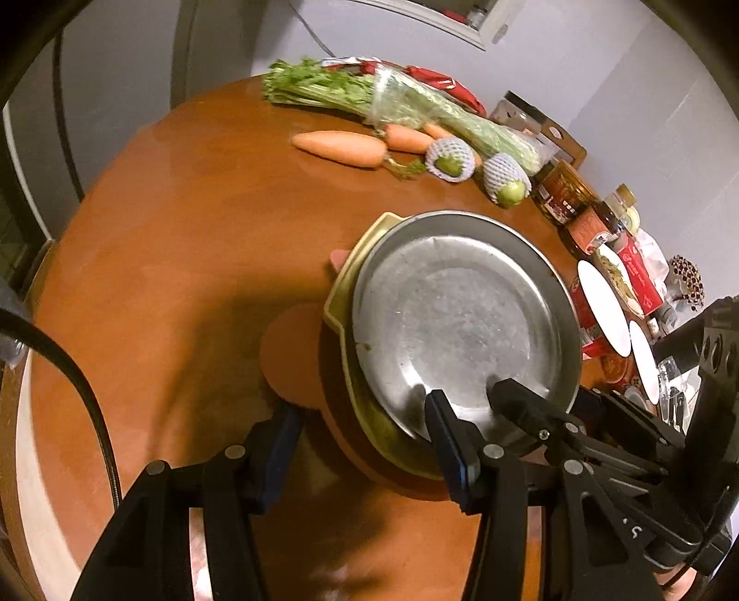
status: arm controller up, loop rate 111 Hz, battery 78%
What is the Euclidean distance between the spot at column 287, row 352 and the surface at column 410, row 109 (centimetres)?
31.9
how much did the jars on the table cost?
Can't tell from the photo
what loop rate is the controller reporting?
111 Hz
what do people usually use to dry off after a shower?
A towel
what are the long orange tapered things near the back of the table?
Carrots
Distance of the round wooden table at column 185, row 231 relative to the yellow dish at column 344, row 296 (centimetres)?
12.2
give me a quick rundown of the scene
A round reddish-brown table holds a shallow metal pan resting on a yellowish dish, with black gripper parts in the foreground. Fresh vegetables sit toward the back, and jars, containers and other clutter line the right side. The walls behind are pale grey.
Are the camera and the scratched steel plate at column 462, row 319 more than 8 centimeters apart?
yep
